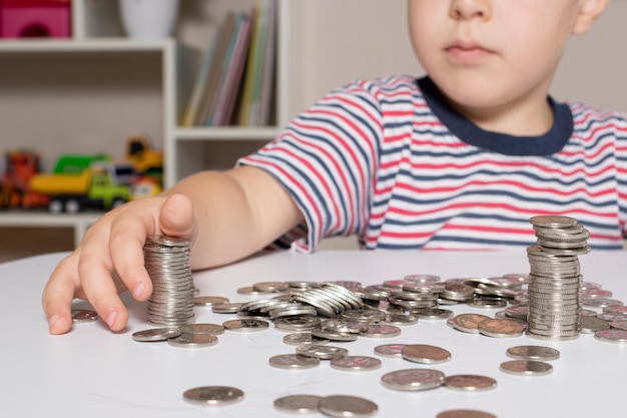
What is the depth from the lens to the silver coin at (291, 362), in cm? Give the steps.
Opposite edges: (268, 361), (320, 361)
True span across the line of sight ≈ 3.1 cm
Span in the image = 320 - 268 = 52 px
Focal length ≈ 790 px
Depth = focal length * true span / span in the image = 790 * 3.1 / 52 = 47.1 cm
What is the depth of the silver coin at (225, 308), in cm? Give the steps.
Opposite edges: (211, 308), (241, 308)
True span across the line of sight ≈ 2.5 cm
Span in the image = 241 - 211 = 30 px
Depth = focal length * true span / span in the image = 790 * 2.5 / 30 = 65.8 cm
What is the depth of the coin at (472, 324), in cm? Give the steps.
Opposite edges: (449, 320), (489, 317)
True span across the line of sight ≈ 3.0 cm
Span in the image = sqrt((489 - 449)^2 + (320 - 317)^2) = 40 px
Depth = focal length * true span / span in the image = 790 * 3.0 / 40 = 59.2 cm
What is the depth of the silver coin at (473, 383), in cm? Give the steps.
Opposite edges: (444, 382), (497, 383)
True span across the line of sight ≈ 3.0 cm
Span in the image = sqrt((497 - 444)^2 + (383 - 382)^2) = 53 px
Depth = focal length * true span / span in the image = 790 * 3.0 / 53 = 44.7 cm
